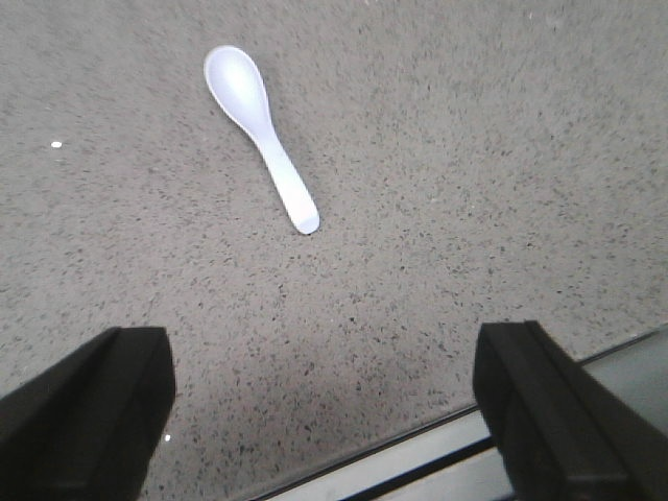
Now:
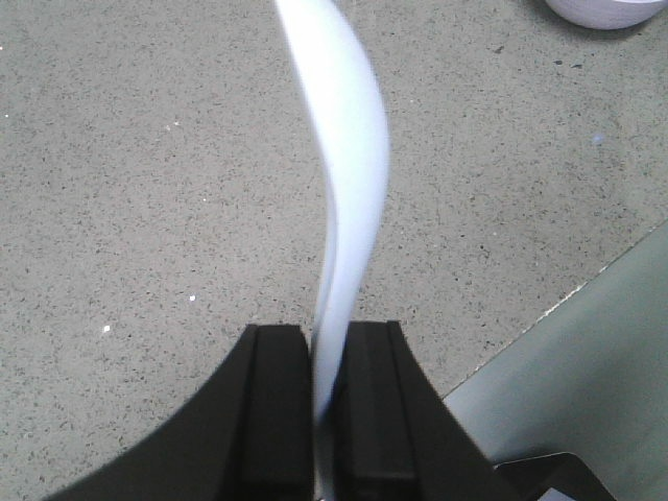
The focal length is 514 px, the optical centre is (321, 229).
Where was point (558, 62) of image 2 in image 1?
out of view
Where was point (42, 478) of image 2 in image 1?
[202, 303]
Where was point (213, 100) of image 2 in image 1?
out of view
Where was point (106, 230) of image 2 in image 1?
[291, 88]
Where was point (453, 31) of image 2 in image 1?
out of view
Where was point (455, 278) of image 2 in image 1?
out of view
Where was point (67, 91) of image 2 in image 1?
out of view
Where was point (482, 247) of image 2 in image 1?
out of view
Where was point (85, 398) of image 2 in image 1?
[251, 239]
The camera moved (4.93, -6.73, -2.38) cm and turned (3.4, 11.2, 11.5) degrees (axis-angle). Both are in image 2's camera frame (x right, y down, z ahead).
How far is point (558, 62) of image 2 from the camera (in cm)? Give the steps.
Match in image 1: out of view, so can't triangulate
Estimated depth ≈ 47.4 cm
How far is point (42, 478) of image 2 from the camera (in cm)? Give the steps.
Match in image 1: (202, 303)
Lens distortion: small
Corrected for the turn = (202, 303) rotated by (-3.4, -11.2, -11.5) degrees = (110, 375)
Disparity in y = 375 - 478 = -103 px
Pixels from centre = 375 - 229 = 146 px
Depth = (focal length · move down - pixels from centre · move ahead) / disparity = (514 · (-6.73) - 146 · (-2.38)) / (-103) = (-3459.22 - (-347.48)) / (-103) = -3111.74 / (-103) = 30.2 cm
